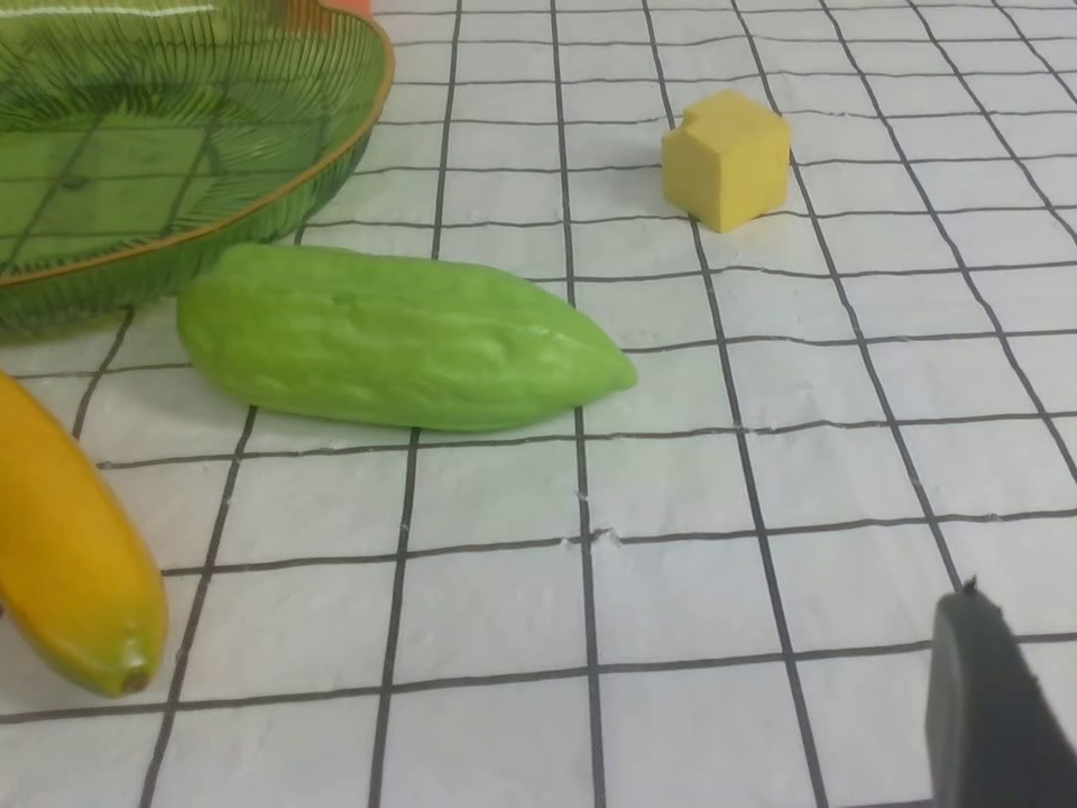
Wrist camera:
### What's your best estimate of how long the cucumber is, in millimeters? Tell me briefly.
End to end, the cucumber spans about 131 millimeters.

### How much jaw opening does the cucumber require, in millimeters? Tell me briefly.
In reality, the cucumber is 48 millimeters wide.

